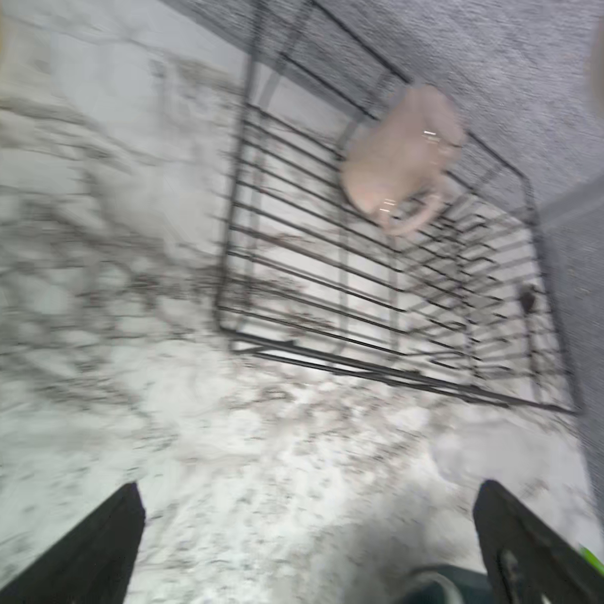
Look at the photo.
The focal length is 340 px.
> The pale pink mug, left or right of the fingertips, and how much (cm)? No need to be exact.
Right 10 cm
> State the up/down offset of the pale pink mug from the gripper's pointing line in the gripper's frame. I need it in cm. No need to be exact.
Up 6 cm
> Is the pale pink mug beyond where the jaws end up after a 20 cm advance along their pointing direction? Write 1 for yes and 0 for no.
1
